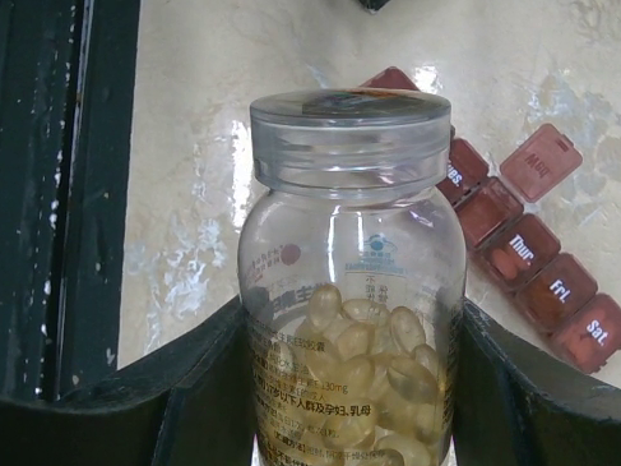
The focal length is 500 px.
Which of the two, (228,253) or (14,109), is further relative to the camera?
(14,109)

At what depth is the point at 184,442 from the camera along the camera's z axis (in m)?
0.08

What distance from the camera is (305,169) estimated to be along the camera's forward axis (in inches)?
3.51

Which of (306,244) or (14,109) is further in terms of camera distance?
(14,109)

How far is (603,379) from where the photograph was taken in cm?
26.1

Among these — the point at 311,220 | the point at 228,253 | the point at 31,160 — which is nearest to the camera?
the point at 311,220

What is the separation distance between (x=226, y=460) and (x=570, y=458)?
6.7 centimetres

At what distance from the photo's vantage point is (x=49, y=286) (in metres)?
0.31

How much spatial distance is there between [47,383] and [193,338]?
239 mm

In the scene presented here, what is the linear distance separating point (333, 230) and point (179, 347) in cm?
3.7

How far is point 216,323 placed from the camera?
0.11m

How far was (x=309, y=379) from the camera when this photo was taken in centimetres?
10.2

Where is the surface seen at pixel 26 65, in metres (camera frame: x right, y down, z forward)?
(-0.181, -0.107, 0.338)

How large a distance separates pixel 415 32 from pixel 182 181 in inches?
6.87

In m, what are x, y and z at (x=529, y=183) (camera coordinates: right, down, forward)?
(0.119, -0.027, 0.261)

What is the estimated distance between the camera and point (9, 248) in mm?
312

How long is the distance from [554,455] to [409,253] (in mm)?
44

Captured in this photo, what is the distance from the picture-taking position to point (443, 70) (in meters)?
0.31

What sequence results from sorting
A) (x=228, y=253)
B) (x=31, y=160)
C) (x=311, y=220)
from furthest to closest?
(x=31, y=160) → (x=228, y=253) → (x=311, y=220)

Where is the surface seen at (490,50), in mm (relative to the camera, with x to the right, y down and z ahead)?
(115, -117, 311)

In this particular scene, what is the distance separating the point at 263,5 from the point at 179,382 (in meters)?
0.31

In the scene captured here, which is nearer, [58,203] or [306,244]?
[306,244]

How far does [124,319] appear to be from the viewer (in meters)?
0.30
